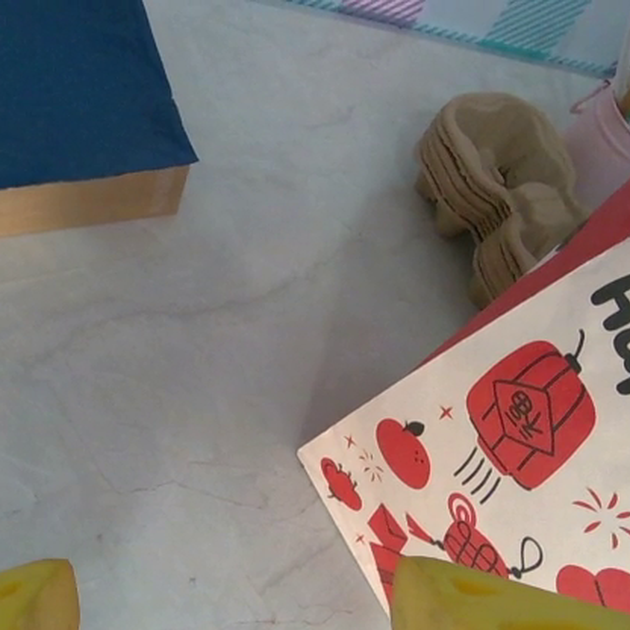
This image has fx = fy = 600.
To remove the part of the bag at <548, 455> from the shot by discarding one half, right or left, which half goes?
right

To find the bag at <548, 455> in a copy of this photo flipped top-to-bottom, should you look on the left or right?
right

